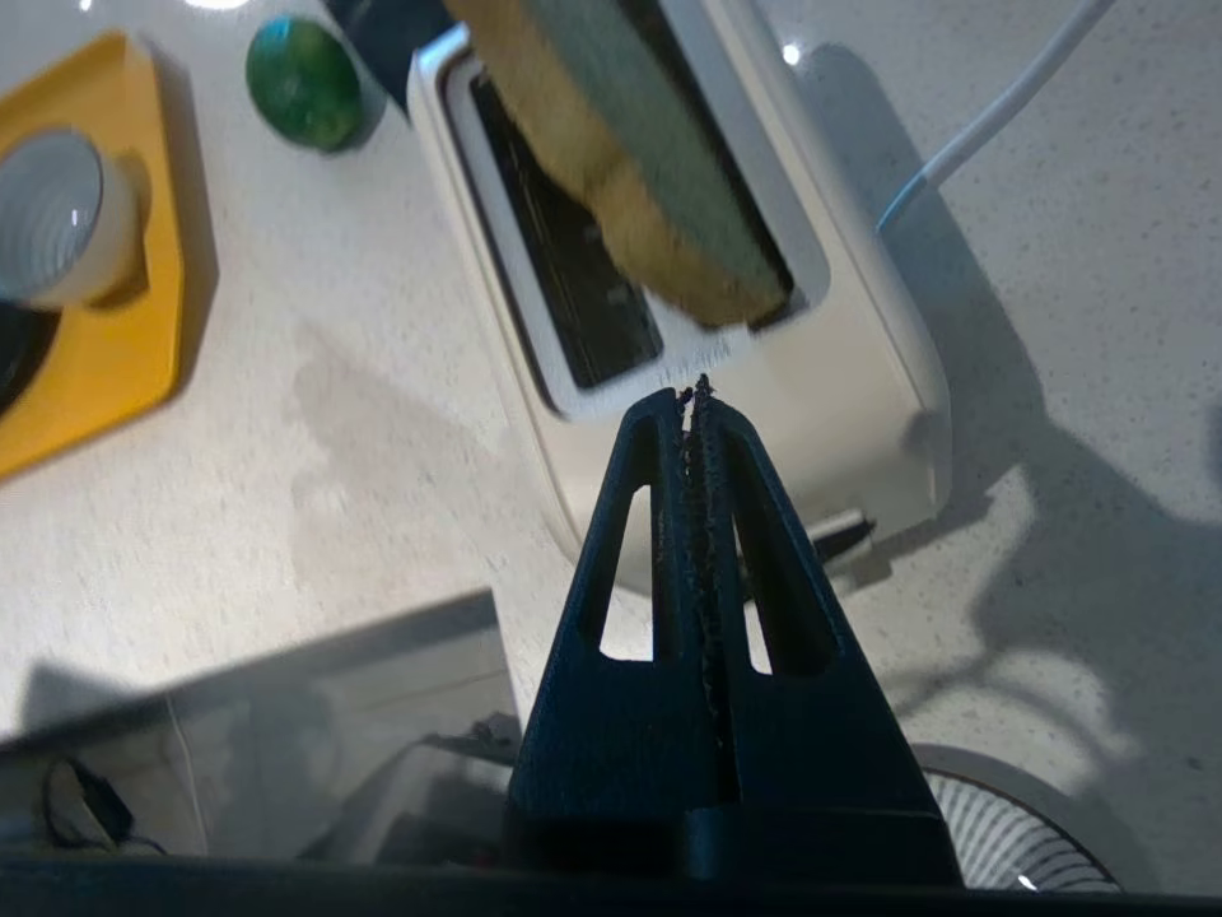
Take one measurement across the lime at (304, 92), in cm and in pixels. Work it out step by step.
Physical size ~ 6.8 cm
Edges: (270, 127), (349, 48)
Size in pixels = sqrt((349 - 270)**2 + (127 - 48)**2) = 112 px
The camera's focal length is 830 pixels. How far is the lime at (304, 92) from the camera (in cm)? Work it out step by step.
Distance from the camera = focal length * physical size / size in pixels = 830 * 6.8 / 112 = 50.4 cm
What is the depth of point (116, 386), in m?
0.555
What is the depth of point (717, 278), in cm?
22.9
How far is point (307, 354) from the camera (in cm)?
50.6
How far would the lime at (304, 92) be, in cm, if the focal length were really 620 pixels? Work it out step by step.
Distance from the camera = focal length * physical size / size in pixels = 620 * 6.8 / 112 = 37.6 cm
